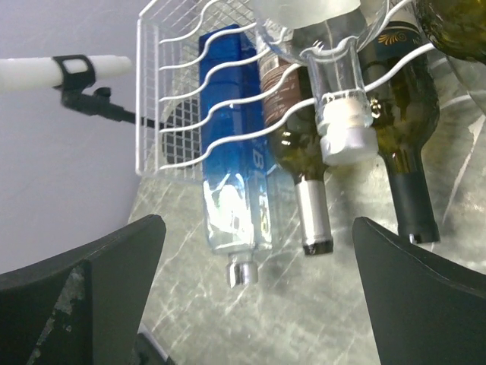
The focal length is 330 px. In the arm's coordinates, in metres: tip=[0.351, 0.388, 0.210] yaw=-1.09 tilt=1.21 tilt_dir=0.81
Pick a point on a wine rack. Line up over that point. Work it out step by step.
Wine rack: pixel (169, 156)
Going straight down, the gripper lands at: (407, 238)
Gap right in the image: about -0.219 m
Gap up in the image: about 0.093 m
Image right, in the arm's axes = (cos(yaw), sin(yaw)) = (cos(-1.09), sin(-1.09)) = (0.462, -0.887)
Image up, in the arm's axes = (-sin(yaw), cos(yaw)) = (0.887, 0.462)
Move = gap right * image right + gap up * image up = -0.219 * (0.462, -0.887) + 0.093 * (0.887, 0.462) = (-0.019, 0.237) m
Target = tip + move = (0.351, 0.388) + (-0.019, 0.237) = (0.332, 0.625) m
Length of the move = sqrt((-0.019)^2 + 0.237^2) = 0.238 m
Lined up before the move (within 0.02 m)? 0.238 >= 0.02, so no
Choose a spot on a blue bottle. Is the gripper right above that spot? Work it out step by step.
Blue bottle: pixel (235, 166)
Going straight down, the gripper lands at: (407, 238)
Gap right in the image: about -0.155 m
Gap up in the image: about 0.079 m
Image right, in the arm's axes = (cos(yaw), sin(yaw)) = (cos(-1.09), sin(-1.09)) = (0.462, -0.887)
Image up, in the arm's axes = (-sin(yaw), cos(yaw)) = (0.887, 0.462)
Move = gap right * image right + gap up * image up = -0.155 * (0.462, -0.887) + 0.079 * (0.887, 0.462) = (-0.002, 0.174) m
Target = tip + move = (0.351, 0.388) + (-0.002, 0.174) = (0.349, 0.562) m
Length of the move = sqrt((-0.002)^2 + 0.174^2) = 0.174 m
Lined up (within 0.02 m)? 0.174 >= 0.02, so no
